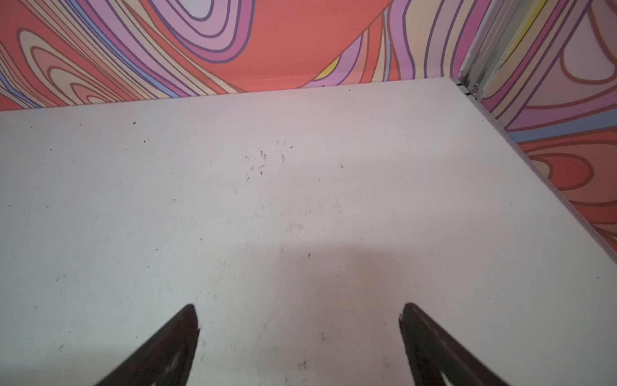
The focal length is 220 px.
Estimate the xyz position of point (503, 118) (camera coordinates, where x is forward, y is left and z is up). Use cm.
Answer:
(34.4, -33.2, 11.1)

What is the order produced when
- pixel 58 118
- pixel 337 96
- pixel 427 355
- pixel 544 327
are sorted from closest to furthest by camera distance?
pixel 427 355 → pixel 544 327 → pixel 337 96 → pixel 58 118

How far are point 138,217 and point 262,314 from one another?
0.565 ft

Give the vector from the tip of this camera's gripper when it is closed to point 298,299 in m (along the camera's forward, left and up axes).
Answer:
(0.081, -0.003, -0.031)

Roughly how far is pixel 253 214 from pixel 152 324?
0.386 feet

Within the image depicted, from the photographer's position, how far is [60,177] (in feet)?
0.938

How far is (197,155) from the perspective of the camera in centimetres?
29.0

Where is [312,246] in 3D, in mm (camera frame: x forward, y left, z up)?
(201, -15, -47)

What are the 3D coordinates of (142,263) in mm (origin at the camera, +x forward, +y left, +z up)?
(204, 146, -63)

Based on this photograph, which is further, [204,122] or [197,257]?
[204,122]

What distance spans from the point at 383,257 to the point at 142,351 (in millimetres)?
174

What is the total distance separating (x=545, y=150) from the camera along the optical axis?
285 millimetres

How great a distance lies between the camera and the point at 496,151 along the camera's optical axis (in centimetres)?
25.3

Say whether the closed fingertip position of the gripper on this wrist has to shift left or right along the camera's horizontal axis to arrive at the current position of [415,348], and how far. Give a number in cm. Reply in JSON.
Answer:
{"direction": "right", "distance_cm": 4.8}

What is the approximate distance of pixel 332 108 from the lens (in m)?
0.331

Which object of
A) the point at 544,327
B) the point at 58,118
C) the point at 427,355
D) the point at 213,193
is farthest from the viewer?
the point at 58,118

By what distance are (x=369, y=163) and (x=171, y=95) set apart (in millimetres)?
399

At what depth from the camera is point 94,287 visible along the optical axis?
19.4cm

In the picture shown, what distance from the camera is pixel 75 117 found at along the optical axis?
37.4 centimetres

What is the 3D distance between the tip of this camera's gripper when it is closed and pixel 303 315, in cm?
8.4

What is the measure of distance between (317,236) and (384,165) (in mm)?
118

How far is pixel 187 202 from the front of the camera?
245mm

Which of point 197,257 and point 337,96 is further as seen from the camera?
point 337,96

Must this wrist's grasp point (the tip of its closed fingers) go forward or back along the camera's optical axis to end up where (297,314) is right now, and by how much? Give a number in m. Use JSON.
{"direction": "forward", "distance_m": 0.074}

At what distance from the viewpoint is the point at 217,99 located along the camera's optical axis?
0.371m

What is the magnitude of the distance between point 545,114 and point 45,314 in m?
0.584

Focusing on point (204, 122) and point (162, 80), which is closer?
point (204, 122)
